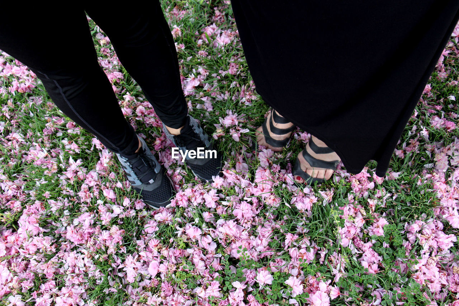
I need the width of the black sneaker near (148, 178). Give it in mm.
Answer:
112 mm
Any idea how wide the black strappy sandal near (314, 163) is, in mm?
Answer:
113 mm
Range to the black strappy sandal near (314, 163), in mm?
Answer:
986 mm
